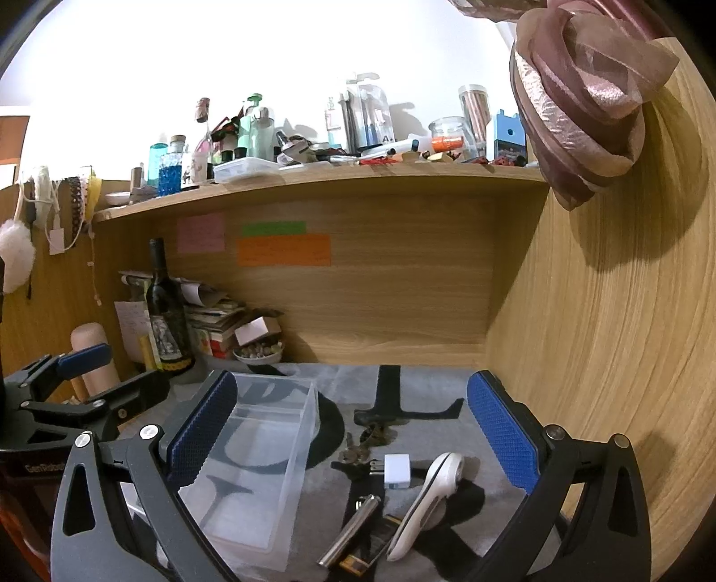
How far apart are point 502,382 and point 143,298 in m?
0.712

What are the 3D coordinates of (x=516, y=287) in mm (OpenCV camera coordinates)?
(254, -13, 368)

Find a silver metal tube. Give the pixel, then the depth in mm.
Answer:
(349, 533), 191 mm

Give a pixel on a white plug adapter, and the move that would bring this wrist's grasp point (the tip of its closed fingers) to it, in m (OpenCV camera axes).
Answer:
(397, 471), offset (0.050, 0.154, 0.124)

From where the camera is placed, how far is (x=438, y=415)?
382mm

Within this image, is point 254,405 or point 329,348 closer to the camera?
point 254,405

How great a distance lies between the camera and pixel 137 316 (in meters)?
0.454

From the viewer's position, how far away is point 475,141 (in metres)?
0.344

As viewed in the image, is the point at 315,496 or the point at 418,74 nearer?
the point at 315,496

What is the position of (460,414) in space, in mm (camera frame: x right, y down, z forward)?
(170, 184, 375)

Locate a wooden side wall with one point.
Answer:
(604,358)

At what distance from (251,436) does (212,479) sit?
9.4 cm

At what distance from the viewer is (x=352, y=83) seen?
0.390 m

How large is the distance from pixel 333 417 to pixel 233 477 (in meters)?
0.178

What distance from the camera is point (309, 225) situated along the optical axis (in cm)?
51.5

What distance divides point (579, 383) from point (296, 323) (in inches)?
20.11

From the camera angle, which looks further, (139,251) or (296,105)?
(139,251)

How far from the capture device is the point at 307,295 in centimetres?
55.4

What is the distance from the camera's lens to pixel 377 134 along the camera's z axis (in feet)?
1.378

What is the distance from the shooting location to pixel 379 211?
0.489 m
